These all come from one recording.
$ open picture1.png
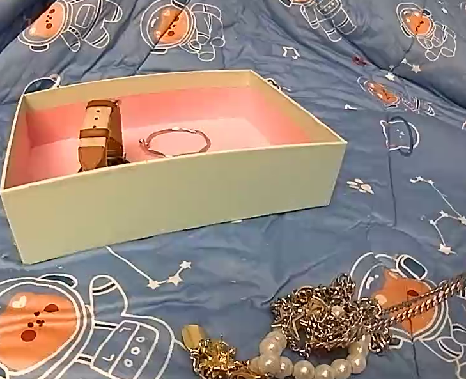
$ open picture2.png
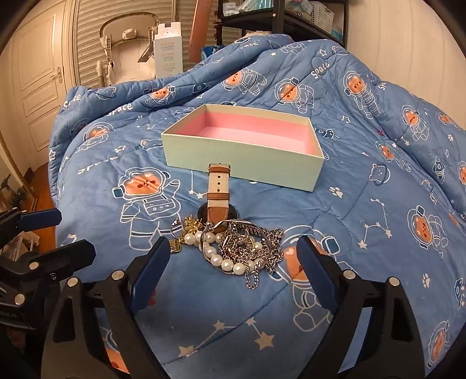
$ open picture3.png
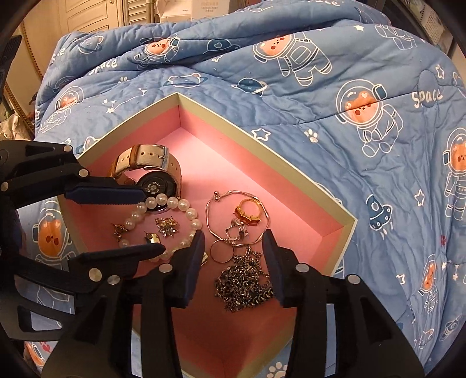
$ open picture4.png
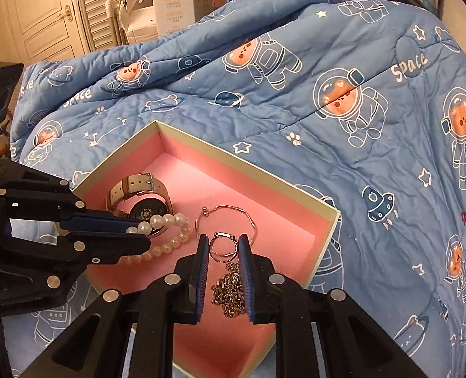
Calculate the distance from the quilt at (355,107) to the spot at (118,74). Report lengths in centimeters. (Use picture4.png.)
37.1 cm

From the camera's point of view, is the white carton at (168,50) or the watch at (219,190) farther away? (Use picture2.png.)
The white carton

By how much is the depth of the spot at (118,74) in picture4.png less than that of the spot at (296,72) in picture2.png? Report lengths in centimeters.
8.7 cm

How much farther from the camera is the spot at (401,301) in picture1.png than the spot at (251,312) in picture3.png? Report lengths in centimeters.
8.7 cm

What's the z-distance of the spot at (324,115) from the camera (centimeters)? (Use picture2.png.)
37.6 cm

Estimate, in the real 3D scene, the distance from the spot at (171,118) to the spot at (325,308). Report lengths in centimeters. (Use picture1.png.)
22.6 cm

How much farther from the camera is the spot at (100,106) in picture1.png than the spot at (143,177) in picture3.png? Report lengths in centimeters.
8.3 cm

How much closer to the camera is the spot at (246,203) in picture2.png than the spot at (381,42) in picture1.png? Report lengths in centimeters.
33.5 cm

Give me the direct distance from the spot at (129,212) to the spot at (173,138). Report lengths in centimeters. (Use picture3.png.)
9.4 cm

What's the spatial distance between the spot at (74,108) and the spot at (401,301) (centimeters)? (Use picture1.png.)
27.9 cm

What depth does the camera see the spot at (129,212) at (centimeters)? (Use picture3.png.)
13.8 cm

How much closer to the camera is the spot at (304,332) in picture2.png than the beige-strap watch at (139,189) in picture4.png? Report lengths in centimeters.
4.7 cm

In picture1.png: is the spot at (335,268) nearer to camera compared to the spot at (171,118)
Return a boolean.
True

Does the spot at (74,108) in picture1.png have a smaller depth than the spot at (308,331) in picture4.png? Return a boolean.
False

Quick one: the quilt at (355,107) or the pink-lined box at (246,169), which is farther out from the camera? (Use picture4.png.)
The quilt

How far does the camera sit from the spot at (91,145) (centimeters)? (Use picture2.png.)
26.2 cm

